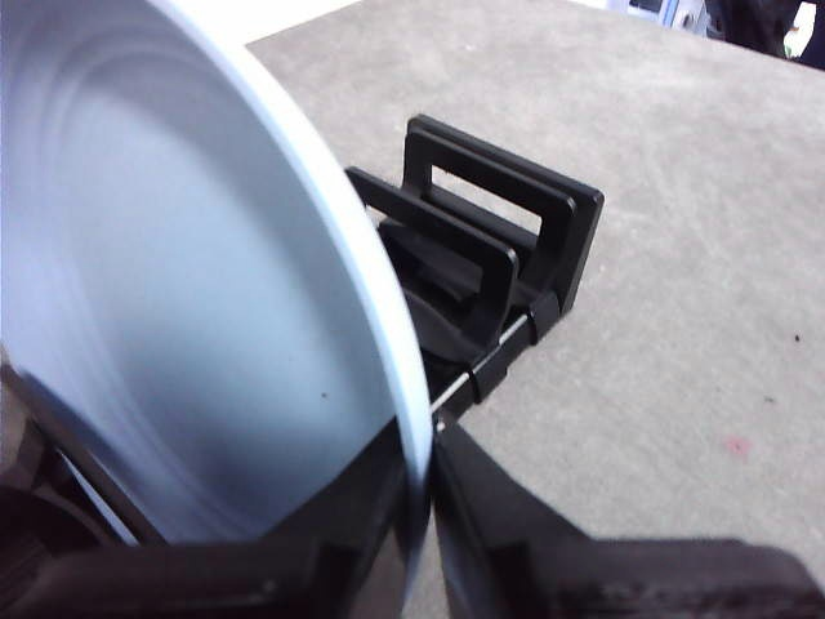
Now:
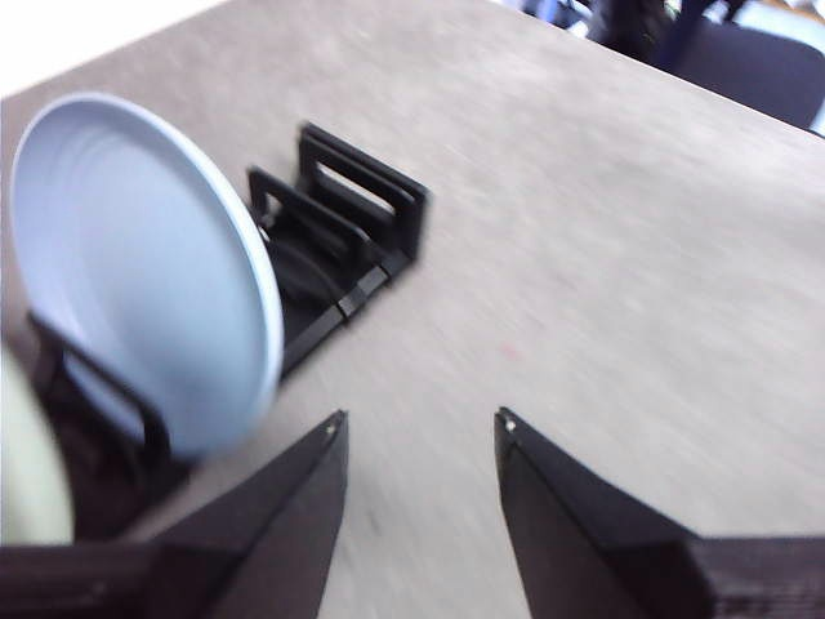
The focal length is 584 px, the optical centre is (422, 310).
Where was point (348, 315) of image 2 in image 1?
[481, 385]
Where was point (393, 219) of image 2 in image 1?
[539, 243]
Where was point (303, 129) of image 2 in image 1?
[412, 121]
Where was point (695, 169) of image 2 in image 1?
out of view
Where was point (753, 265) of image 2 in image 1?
out of view
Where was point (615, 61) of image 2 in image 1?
[781, 68]
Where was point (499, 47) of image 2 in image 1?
[633, 56]
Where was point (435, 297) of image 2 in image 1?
[601, 357]
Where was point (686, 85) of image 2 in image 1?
out of view
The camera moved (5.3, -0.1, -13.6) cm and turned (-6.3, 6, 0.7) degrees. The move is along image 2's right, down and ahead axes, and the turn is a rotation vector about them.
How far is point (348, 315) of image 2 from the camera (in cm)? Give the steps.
Same point in image 1: (481, 385)
Lens distortion: small
With the camera's turn undone = (481, 385) rotated by (6.3, -6, -0.7) degrees = (420, 320)
Shift in x = 420 - 348 = 72 px
Pixels from centre = 420 - 422 = -2 px
Depth = (focal length × move right - pixels from centre × move ahead) / shift = (584 × 5.3 - (-2) × (-13.6)) / 72 = (3095.2 - 27.2) / 72 = 3068 / 72 = 42.6 cm
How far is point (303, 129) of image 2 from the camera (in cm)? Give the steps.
Same point in image 1: (412, 121)
Lens distortion: small
With the camera's turn undone = (412, 121) rotated by (6.3, -6, -0.7) degrees = (346, 46)
Shift in y = 46 - 129 = -83 px
Pixels from centre = 46 - 310 = -264 px
Depth = (focal length × move down - pixels from centre × move ahead) / shift = (584 × (-0.1) - (-264) × (-13.6)) / (-83) = (-58.4 - 3590.4) / (-83) = -3648.8 / (-83) = 44.0 cm
